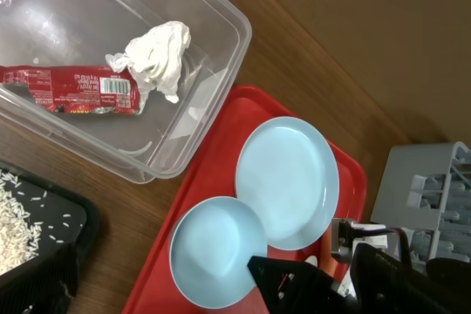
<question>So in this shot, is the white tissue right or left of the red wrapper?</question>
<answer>right</answer>
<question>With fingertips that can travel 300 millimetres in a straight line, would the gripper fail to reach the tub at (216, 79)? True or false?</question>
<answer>false</answer>
